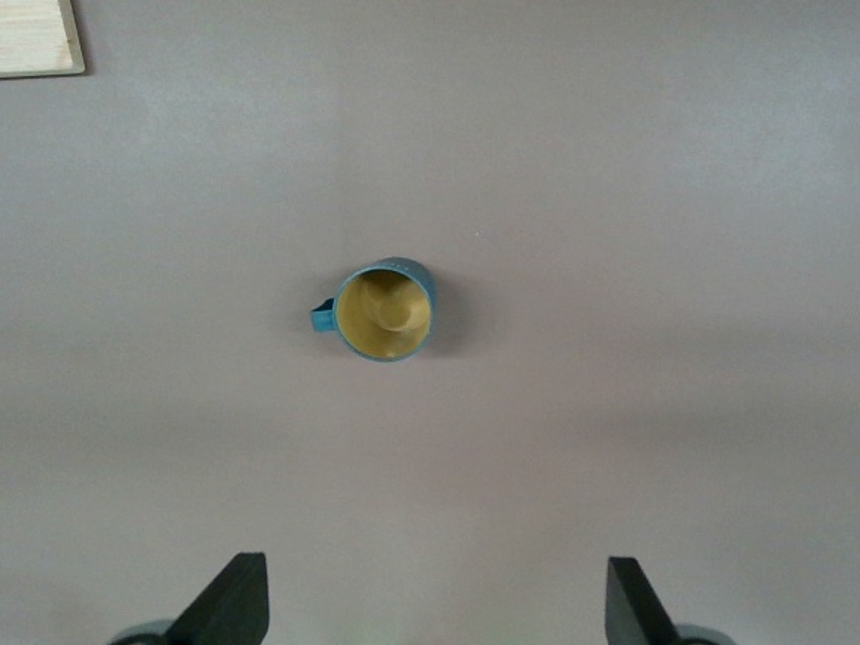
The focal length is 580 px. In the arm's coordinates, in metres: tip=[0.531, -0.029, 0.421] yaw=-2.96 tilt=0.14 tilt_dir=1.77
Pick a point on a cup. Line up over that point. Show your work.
Cup: at (382, 309)
Going straight down, the gripper lands at: (464, 312)
Gap right in the image ≈ -0.080 m
Gap up in the image ≈ 0.006 m
Image right, in the arm's axes = (cos(yaw), sin(yaw)) = (cos(-2.96), sin(-2.96)) = (-0.984, -0.181)
Image up, in the arm's axes = (-sin(yaw), cos(yaw)) = (0.181, -0.984)
Move = gap right · image right + gap up · image up = -0.080 · (-0.984, -0.181) + 0.006 · (0.181, -0.984) = (0.080, 0.009) m
New position = tip + move = (0.531, -0.029) + (0.080, 0.009) = (0.611, -0.020) m
Distance to move = √(0.080² + 0.009²) = 0.081 m
Lined up before the move (within 0.02 m)? 0.081 ≥ 0.02, so no
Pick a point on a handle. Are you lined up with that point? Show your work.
Handle: at (322, 316)
Going straight down, the gripper lands at: (464, 312)
Gap right in the image ≈ -0.121 m
Gap up in the image ≈ 0.012 m
Image right, in the arm's axes = (cos(yaw), sin(yaw)) = (cos(-2.96), sin(-2.96)) = (-0.984, -0.181)
Image up, in the arm's axes = (-sin(yaw), cos(yaw)) = (0.181, -0.984)
Move = gap right · image right + gap up · image up = -0.121 · (-0.984, -0.181) + 0.012 · (0.181, -0.984) = (0.121, 0.010) m
New position = tip + move = (0.531, -0.029) + (0.121, 0.010) = (0.652, -0.019) m
Distance to move = √(0.121² + 0.010²) = 0.121 m
Lined up (within 0.02 m)? 0.121 ≥ 0.02, so no
